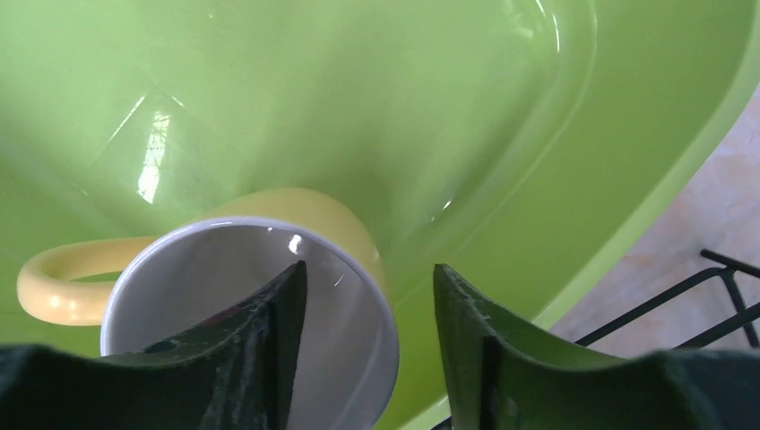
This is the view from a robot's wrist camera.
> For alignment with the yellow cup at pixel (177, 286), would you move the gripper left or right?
My answer: left.
